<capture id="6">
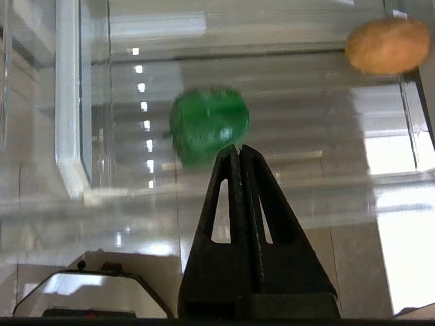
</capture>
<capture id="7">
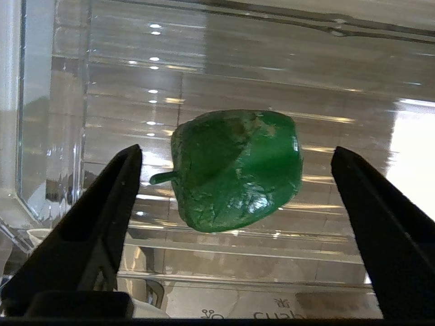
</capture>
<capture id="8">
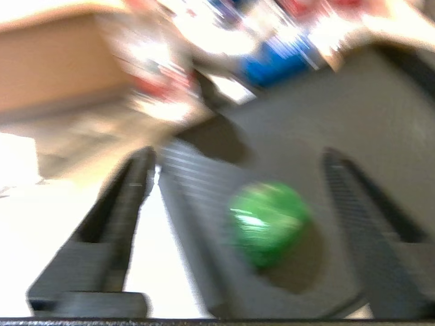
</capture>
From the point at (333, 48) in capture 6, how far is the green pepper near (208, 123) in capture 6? 10.2 inches
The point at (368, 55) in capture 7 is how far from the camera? 10.3 inches
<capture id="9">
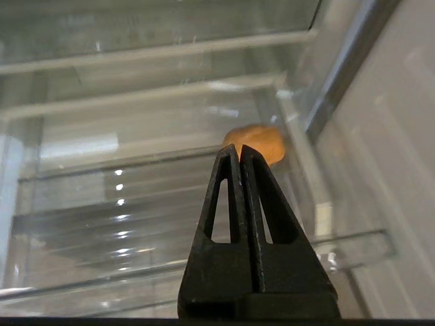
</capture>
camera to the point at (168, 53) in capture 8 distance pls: 14.5 inches
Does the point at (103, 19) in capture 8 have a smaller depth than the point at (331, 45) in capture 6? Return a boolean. True
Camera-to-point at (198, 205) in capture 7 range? 5.8 inches
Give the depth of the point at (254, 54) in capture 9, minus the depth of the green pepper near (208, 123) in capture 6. 6.1 inches
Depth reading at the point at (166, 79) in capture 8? 14.6 inches
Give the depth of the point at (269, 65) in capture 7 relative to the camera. 10.1 inches
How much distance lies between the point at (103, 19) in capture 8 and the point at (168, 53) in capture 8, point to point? 3.3 inches
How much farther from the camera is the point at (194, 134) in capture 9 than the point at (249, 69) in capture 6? 3.8 inches
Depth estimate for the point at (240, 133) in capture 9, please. 16.2 inches
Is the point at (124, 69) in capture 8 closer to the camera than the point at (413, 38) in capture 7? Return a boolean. False
